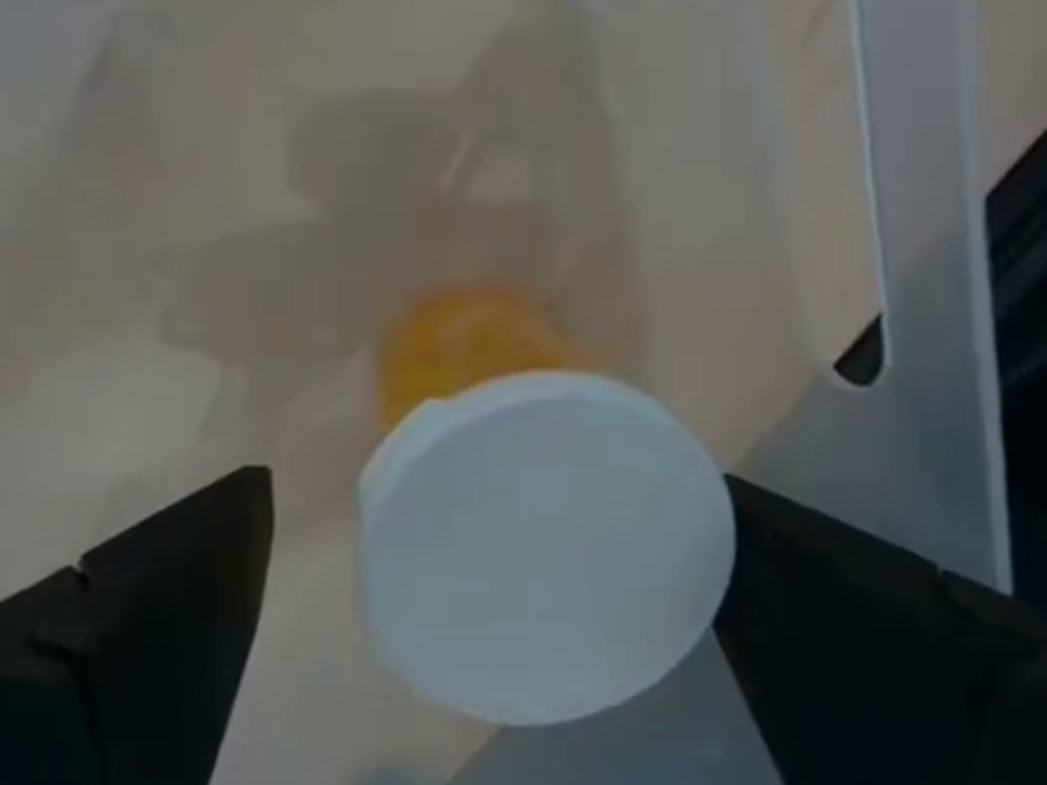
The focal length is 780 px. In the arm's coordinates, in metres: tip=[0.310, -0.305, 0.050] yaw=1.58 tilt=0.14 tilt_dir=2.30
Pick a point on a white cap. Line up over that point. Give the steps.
White cap: at (549, 518)
Spot straight below the gripper: (492, 509)
Error right in the image ≈ 0.003 m
Error up in the image ≈ 0.007 m
Image right, in the arm's axes = (cos(yaw), sin(yaw)) = (cos(1.58), sin(1.58)) = (-0.009, 1.000)
Image up, in the arm's axes = (-sin(yaw), cos(yaw)) = (-1.000, -0.009)
Move = error right · image right + error up · image up = 0.003 · (-0.009, 1.000) + 0.007 · (-1.000, -0.009) = (-0.007, 0.003) m
Goal = tip + move = (0.310, -0.305) + (-0.007, 0.003) = (0.303, -0.302) m
Distance to move = √((-0.007)² + 0.003²) = 0.008 m
Lined up before moving (within 0.02 m)? 0.008 < 0.02, so yes
